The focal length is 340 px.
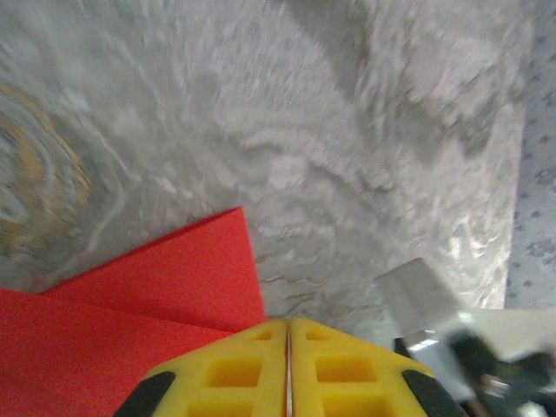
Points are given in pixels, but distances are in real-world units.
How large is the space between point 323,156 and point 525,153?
1.700ft

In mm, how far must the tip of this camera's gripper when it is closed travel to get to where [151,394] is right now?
43

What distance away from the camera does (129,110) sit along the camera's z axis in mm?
100

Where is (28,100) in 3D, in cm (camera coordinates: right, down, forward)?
(-6.2, -2.7, 8.3)

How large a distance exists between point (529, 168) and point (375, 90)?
0.479m

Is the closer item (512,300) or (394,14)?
(394,14)

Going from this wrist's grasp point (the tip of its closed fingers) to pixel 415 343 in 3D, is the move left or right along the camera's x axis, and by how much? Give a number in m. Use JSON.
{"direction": "right", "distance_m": 0.042}

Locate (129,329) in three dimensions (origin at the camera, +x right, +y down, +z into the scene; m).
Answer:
(-0.047, 0.037, 0.104)

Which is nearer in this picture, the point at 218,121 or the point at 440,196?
the point at 218,121

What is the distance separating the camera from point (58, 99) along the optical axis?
87mm

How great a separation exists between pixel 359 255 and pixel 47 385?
0.154 m

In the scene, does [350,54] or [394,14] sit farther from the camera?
[394,14]

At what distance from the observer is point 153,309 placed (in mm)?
110

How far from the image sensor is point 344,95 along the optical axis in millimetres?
171

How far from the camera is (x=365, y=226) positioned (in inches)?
7.84

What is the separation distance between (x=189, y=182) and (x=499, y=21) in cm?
36.7

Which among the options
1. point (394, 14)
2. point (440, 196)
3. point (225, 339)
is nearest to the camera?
point (225, 339)

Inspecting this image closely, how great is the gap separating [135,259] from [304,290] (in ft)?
0.286

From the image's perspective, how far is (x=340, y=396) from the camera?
5.7 cm

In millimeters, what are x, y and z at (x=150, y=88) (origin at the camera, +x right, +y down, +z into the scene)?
(-40, -37, 103)

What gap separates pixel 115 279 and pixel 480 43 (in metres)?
0.346

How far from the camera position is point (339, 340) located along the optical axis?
76 mm

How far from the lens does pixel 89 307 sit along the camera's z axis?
95 millimetres

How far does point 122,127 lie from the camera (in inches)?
3.88

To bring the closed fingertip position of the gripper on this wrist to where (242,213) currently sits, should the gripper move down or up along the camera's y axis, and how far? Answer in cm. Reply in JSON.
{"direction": "up", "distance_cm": 3.3}

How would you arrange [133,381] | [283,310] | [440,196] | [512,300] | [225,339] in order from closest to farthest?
1. [225,339]
2. [133,381]
3. [283,310]
4. [440,196]
5. [512,300]

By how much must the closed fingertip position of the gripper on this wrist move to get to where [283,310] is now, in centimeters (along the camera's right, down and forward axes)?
(-0.1, 1.2, 6.5)
